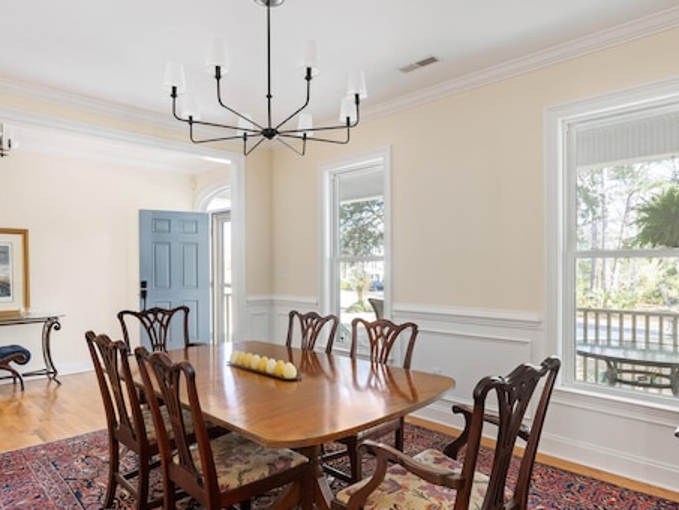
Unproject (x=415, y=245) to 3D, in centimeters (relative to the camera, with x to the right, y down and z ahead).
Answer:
(64, -7, 400)

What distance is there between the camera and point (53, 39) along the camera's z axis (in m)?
3.05

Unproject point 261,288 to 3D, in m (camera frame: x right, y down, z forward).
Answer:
(-0.86, 0.38, 5.24)

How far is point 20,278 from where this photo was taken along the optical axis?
5.34 meters

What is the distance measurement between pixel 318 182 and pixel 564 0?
2.71m

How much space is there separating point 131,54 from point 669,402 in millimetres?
4074

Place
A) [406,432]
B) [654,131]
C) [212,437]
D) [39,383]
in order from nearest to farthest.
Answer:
[212,437] < [654,131] < [406,432] < [39,383]

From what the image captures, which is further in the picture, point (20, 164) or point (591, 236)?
point (20, 164)

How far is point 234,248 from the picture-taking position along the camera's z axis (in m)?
5.08

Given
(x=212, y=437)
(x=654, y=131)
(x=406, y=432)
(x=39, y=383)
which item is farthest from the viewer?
(x=39, y=383)

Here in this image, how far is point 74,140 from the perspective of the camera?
534cm

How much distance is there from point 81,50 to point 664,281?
13.1ft

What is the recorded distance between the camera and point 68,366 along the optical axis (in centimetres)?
563

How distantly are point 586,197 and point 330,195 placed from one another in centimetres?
242

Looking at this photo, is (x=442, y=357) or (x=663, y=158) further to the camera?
(x=442, y=357)

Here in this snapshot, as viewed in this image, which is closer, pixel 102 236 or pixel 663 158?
pixel 663 158

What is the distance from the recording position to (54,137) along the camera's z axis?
521 centimetres

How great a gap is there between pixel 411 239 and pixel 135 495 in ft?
8.97

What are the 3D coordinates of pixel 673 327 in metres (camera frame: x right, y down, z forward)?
(2.01, 0.44, 2.84)

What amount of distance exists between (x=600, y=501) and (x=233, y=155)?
4.26m

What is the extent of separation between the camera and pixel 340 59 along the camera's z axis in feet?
11.0

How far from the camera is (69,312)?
569cm

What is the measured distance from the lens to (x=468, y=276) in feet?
12.0
